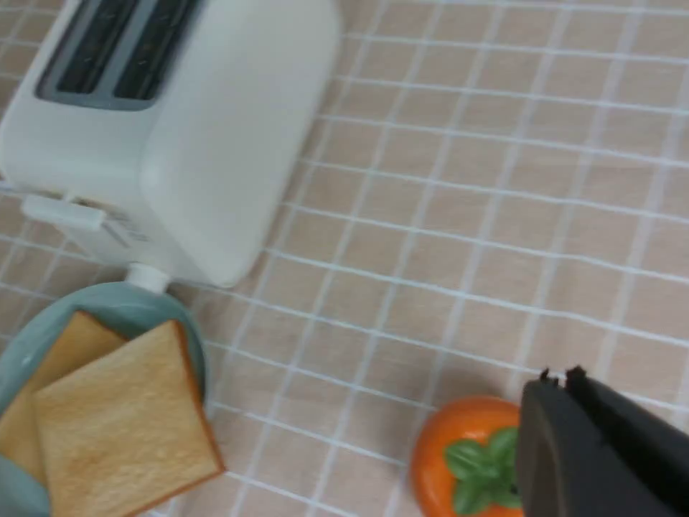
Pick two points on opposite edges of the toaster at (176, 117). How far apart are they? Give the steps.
Real size: about 17.4 cm
Edges: (33, 60), (293, 165)
Size in the image = sqrt((293 - 33)^2 + (165 - 60)^2) = 280 px
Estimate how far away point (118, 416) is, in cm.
43.3
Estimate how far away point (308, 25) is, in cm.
42.9
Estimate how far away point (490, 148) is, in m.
0.468
